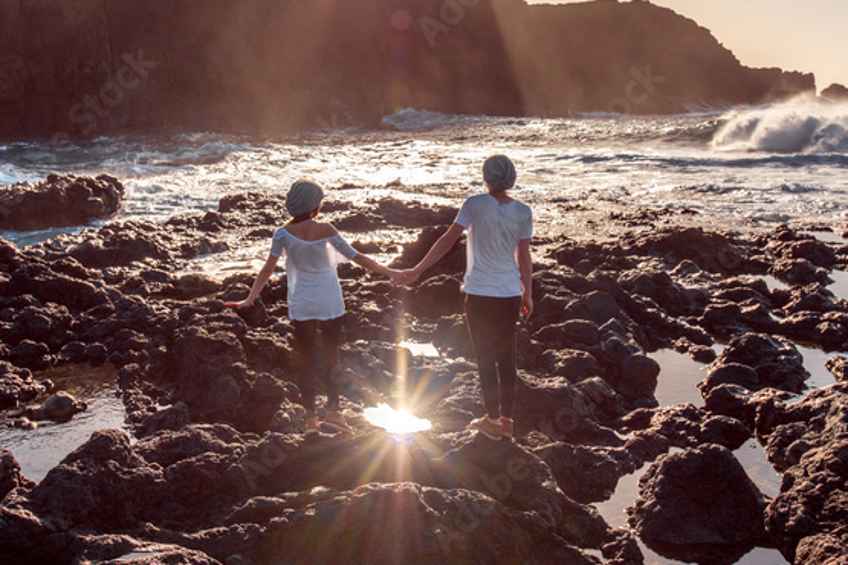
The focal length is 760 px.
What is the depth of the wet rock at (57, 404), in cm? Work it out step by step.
Edge pixels: (34, 419), (72, 395)
True size ≈ 31.1 cm
Size in the image = √((72 - 34)² + (419 - 395)²) = 45 px
Depth = focal length · true size / size in the image = 760 · 31.1 / 45 = 525.2 cm
